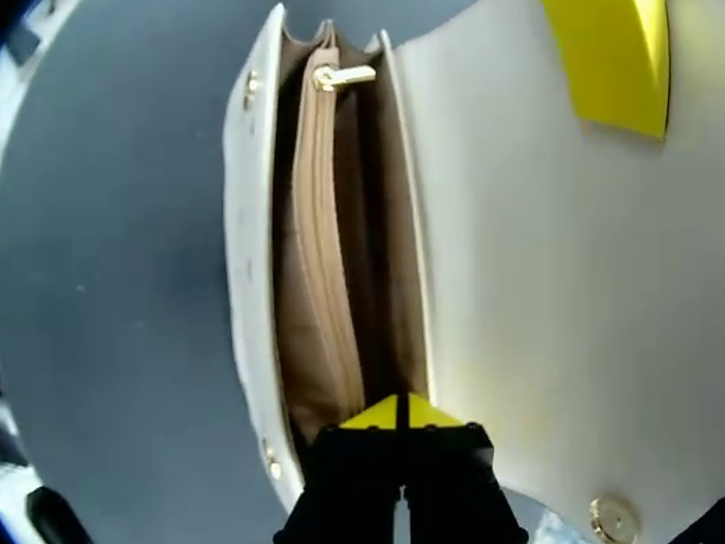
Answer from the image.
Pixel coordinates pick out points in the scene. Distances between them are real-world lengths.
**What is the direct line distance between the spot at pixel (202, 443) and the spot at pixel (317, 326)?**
Close to 14.6 centimetres.

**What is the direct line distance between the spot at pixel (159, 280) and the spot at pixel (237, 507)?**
Close to 17.7 centimetres.

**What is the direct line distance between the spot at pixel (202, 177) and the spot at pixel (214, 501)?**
Close to 23.4 centimetres.

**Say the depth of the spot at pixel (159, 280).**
It's 15.6 centimetres away.

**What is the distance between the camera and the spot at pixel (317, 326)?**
Looks like 10.8 centimetres.

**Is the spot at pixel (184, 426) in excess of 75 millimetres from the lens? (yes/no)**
yes

